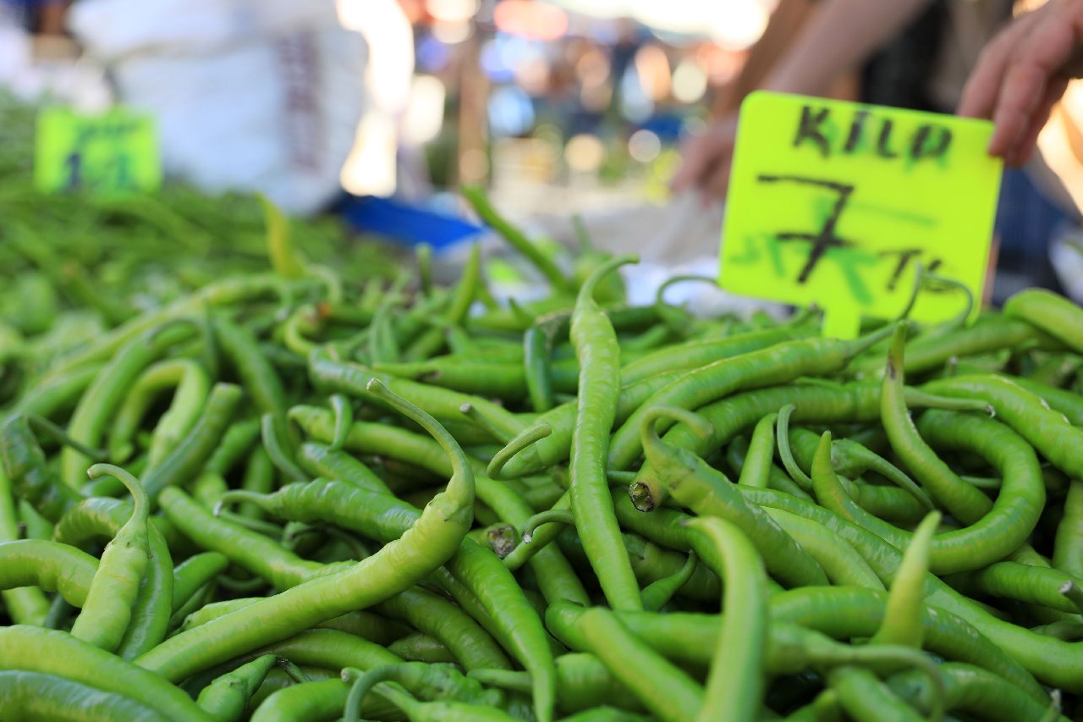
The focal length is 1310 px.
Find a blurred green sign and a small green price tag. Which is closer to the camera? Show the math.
Blurred green sign: at (96, 151), depth ~ 135.1 cm
Small green price tag: at (855, 206), depth ~ 75.6 cm
Comparison: 75.6 < 135.1
Answer: small green price tag
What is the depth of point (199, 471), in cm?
68.3
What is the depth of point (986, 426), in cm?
61.9
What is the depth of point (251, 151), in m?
1.65
